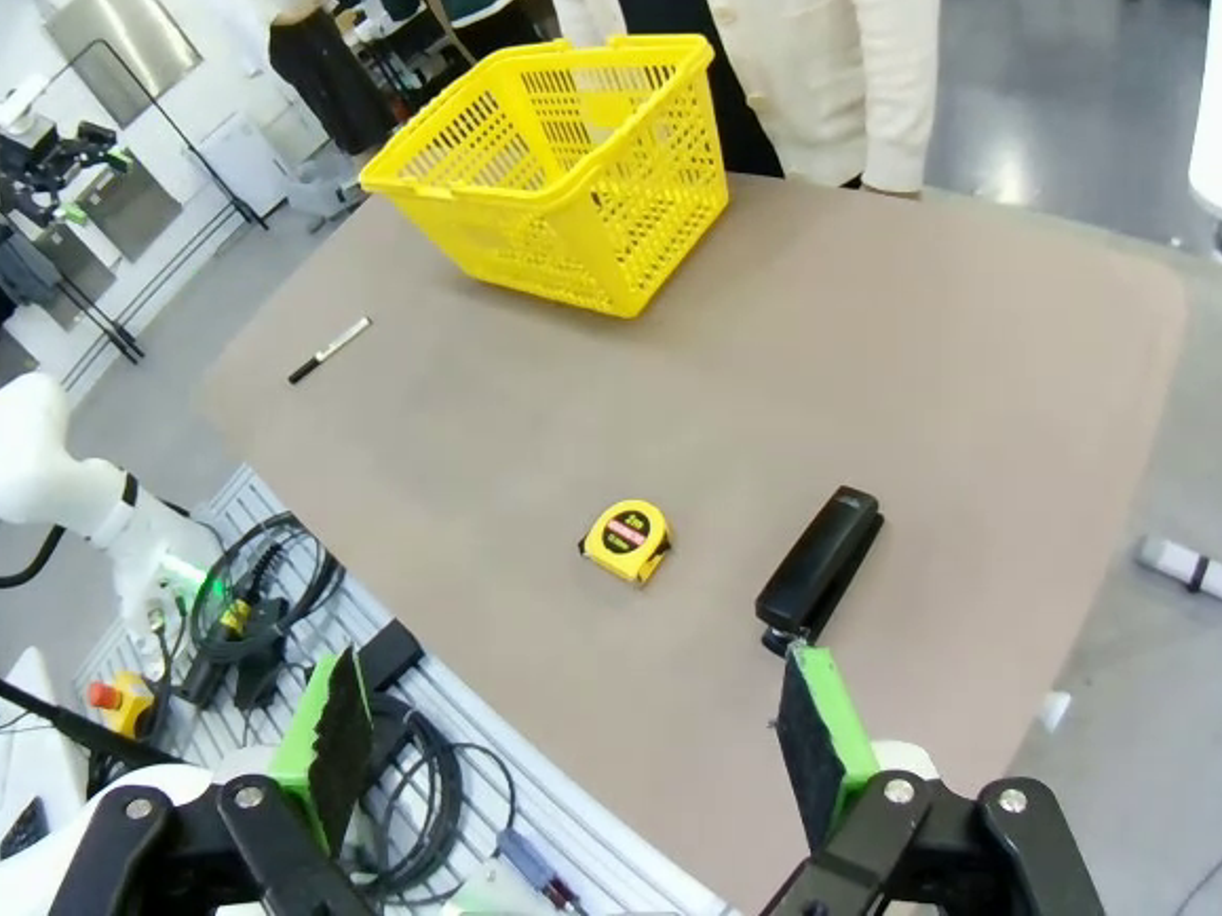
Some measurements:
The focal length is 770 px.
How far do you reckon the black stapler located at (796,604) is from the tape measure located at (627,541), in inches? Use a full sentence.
In the real scene, the black stapler located at (796,604) and the tape measure located at (627,541) are separated by 6.0 in, point to point.
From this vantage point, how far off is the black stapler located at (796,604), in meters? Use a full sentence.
The camera sees the black stapler located at (796,604) at a depth of 0.449 m.
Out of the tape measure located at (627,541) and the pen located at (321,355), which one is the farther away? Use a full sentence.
Measured from the camera, the farther of the tape measure located at (627,541) and the pen located at (321,355) is the pen.
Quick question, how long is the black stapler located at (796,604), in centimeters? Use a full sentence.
From one end to the other, the black stapler located at (796,604) is roughly 12.0 cm.
